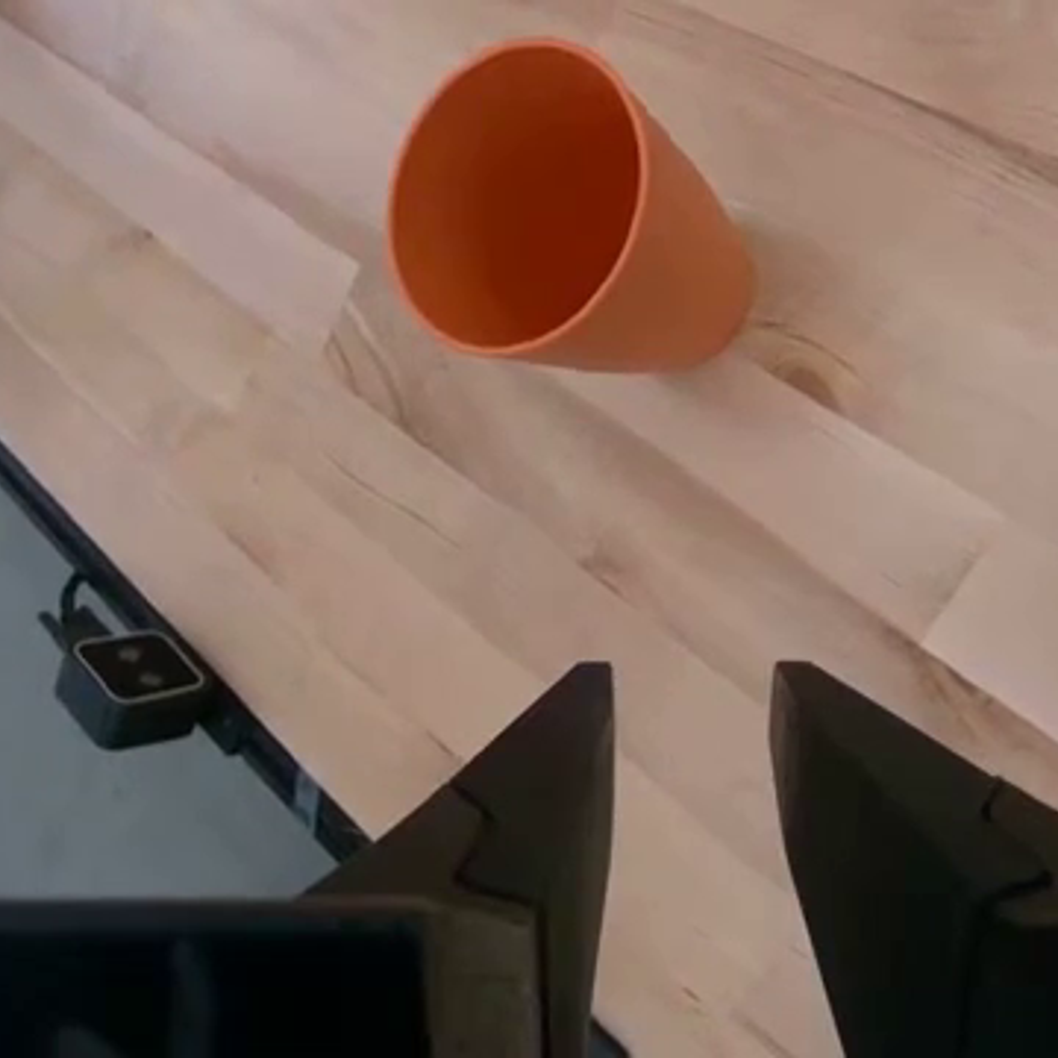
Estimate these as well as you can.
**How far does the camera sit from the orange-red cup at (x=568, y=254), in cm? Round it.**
The z-distance from the camera to the orange-red cup at (x=568, y=254) is 31 centimetres.

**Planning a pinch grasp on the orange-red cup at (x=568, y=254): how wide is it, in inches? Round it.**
Width-wise, the orange-red cup at (x=568, y=254) comes in at 4 inches.

